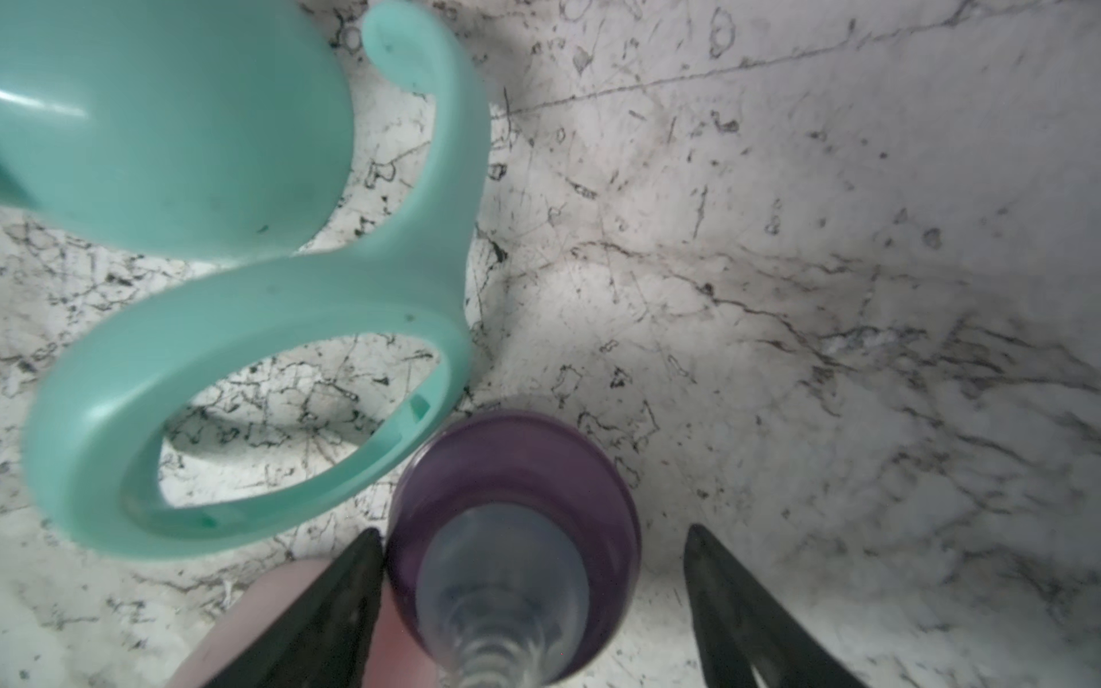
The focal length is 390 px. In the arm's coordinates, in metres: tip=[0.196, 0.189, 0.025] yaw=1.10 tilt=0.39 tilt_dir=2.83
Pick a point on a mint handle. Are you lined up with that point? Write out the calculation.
Mint handle: pixel (334, 279)
Spot straight below the gripper: (538, 553)
Error right in the image ≈ -0.029 m
Error up in the image ≈ 0.061 m
Image right, in the arm's axes = (cos(yaw), sin(yaw)) = (cos(1.10), sin(1.10)) = (0.454, 0.891)
Image up, in the arm's axes = (-sin(yaw), cos(yaw)) = (-0.891, 0.454)
Move = error right · image right + error up · image up = -0.029 · (0.454, 0.891) + 0.061 · (-0.891, 0.454) = (-0.068, 0.002) m
Goal = tip + move = (0.196, 0.189) + (-0.068, 0.002) = (0.128, 0.191) m
Distance to move = √((-0.068)² + 0.002²) = 0.068 m
Lined up (within 0.02 m)? 0.068 ≥ 0.02, so no
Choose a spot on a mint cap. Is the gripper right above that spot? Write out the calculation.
Mint cap: pixel (167, 120)
Spot straight below the gripper: (538, 553)
Error right in the image ≈ -0.063 m
Error up in the image ≈ 0.086 m
Image right, in the arm's axes = (cos(yaw), sin(yaw)) = (cos(1.10), sin(1.10)) = (0.454, 0.891)
Image up, in the arm's axes = (-sin(yaw), cos(yaw)) = (-0.891, 0.454)
Move = error right · image right + error up · image up = -0.063 · (0.454, 0.891) + 0.086 · (-0.891, 0.454) = (-0.105, -0.017) m
Goal = tip + move = (0.196, 0.189) + (-0.105, -0.017) = (0.091, 0.172) m
Distance to move = √((-0.105)² + (-0.017)²) = 0.106 m
Lined up (within 0.02 m)? 0.106 ≥ 0.02, so no
